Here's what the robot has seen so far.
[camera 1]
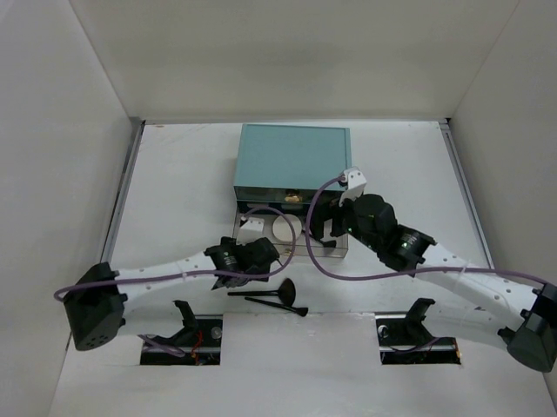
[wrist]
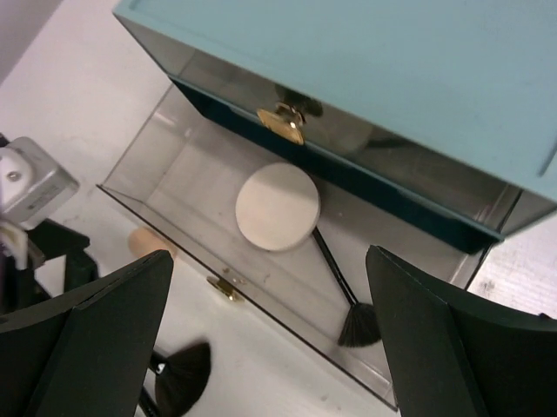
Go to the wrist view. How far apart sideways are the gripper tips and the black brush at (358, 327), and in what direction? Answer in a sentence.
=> To line the gripper up with the black brush at (358, 327), it needs to move 2.9 inches to the right.
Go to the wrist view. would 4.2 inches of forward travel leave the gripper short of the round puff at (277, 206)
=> yes
